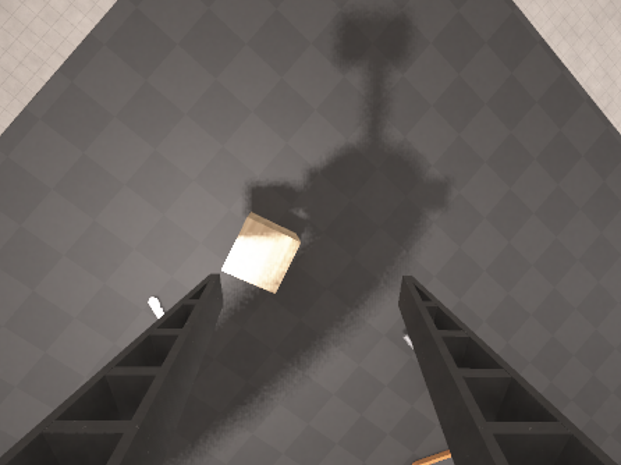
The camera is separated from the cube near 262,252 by 244 millimetres.
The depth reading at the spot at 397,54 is 279 millimetres.
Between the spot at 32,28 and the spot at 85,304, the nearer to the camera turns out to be the spot at 85,304.
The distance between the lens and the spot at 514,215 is 319 millimetres.
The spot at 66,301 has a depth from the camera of 276 millimetres.
